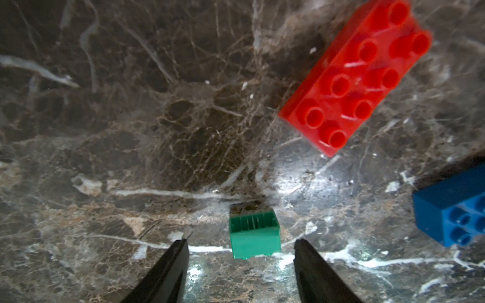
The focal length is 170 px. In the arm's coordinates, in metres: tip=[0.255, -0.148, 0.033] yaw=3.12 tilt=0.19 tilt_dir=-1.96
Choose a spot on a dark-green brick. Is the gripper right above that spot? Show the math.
Dark-green brick: at (253, 233)
Spot straight below the gripper: (239, 234)
Gap right in the picture ≈ 0.009 m
Gap up in the picture ≈ 0.000 m
Picture right, in the arm's axes = (cos(yaw), sin(yaw)) = (cos(3.12), sin(3.12)) = (-1.000, 0.022)
Picture up, in the arm's axes = (-sin(yaw), cos(yaw)) = (-0.022, -1.000)
Move = gap right × picture right + gap up × picture up = 0.009 × (-1.000, 0.022) + 0.000 × (-0.022, -1.000) = (-0.009, 0.000) m
New position = tip + move = (0.255, -0.148) + (-0.009, 0.000) = (0.246, -0.148) m
Distance to move = √((-0.009)² + 0.000²) = 0.009 m
Lined up (within 0.02 m)? 0.009 < 0.02, so yes
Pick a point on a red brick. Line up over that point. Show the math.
Red brick: at (351, 78)
Spot straight below the gripper: (239, 234)
Gap right in the picture ≈ 0.052 m
Gap up in the picture ≈ 0.083 m
Picture right, in the arm's axes = (cos(yaw), sin(yaw)) = (cos(3.12), sin(3.12)) = (-1.000, 0.022)
Picture up, in the arm's axes = (-sin(yaw), cos(yaw)) = (-0.022, -1.000)
Move = gap right × picture right + gap up × picture up = 0.052 × (-1.000, 0.022) + 0.083 × (-0.022, -1.000) = (-0.054, -0.082) m
New position = tip + move = (0.255, -0.148) + (-0.054, -0.082) = (0.201, -0.230) m
Distance to move = √((-0.054)² + (-0.082)²) = 0.098 m
Lined up to begin with (within 0.02 m)? 0.098 ≥ 0.02, so no
